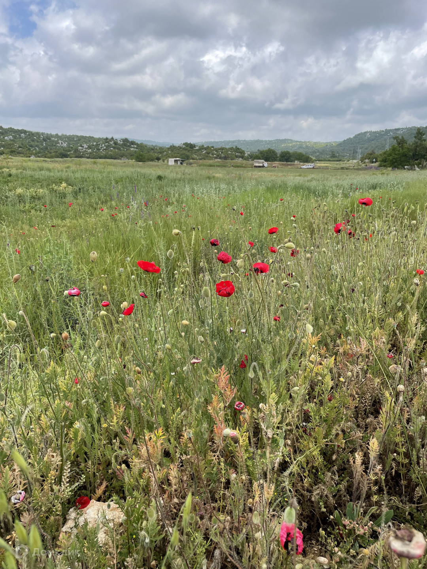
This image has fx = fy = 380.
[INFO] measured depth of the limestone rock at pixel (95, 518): 168.0 centimeters
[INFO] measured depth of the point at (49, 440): 171.6 centimeters
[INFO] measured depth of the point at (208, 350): 176.2 centimeters
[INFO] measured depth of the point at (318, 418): 171.6 centimeters
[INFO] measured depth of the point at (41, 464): 168.9 centimeters
